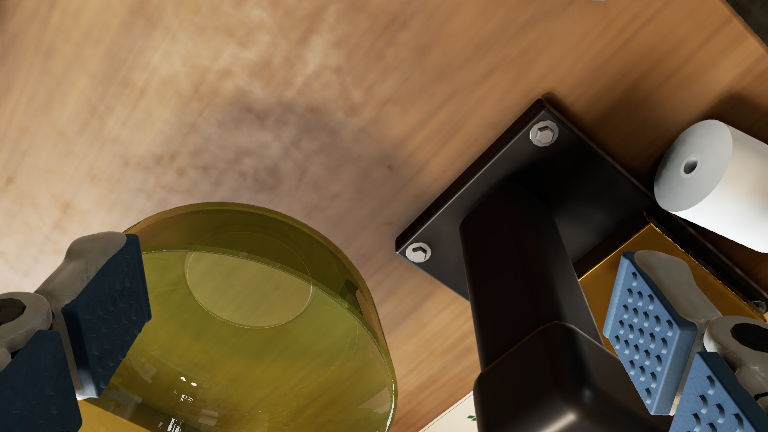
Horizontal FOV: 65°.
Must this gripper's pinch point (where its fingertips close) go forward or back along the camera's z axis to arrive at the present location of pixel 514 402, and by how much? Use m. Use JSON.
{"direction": "forward", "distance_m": 0.147}

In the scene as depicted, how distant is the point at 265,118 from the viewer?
1.431 ft

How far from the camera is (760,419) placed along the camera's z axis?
9.0cm

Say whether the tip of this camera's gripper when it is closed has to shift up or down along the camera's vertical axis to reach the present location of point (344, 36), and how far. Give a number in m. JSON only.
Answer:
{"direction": "up", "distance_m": 0.135}

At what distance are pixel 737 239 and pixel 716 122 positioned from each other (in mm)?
84

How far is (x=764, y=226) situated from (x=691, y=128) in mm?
82

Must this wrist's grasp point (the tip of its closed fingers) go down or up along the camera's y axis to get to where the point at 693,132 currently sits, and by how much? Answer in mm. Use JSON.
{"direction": "up", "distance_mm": 74}

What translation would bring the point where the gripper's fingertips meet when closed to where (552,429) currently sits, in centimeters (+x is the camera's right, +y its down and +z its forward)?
(7.6, 8.0, 12.9)

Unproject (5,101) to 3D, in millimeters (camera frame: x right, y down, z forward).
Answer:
(-270, -82, 432)

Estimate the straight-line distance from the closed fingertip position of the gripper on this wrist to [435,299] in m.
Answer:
0.395

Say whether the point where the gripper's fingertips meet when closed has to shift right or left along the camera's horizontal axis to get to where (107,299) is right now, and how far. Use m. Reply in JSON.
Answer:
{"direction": "left", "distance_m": 0.054}

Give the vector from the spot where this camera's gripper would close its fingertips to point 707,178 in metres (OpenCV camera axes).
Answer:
(0.212, -0.040, 0.256)

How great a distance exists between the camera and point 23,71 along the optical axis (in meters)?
0.419

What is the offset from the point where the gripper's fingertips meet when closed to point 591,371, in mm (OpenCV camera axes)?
(95, 56, 136)

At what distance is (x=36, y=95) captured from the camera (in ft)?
1.408

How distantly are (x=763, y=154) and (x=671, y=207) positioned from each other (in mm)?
64

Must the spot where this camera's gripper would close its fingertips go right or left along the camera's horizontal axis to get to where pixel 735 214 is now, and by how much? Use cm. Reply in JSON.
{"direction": "right", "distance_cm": 23.2}

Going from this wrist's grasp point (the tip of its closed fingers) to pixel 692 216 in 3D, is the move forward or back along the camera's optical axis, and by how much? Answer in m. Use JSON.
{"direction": "forward", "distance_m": 0.270}

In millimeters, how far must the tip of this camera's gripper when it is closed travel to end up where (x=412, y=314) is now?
405

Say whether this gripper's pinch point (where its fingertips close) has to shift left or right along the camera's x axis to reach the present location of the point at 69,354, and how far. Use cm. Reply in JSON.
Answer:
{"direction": "left", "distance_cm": 5.8}
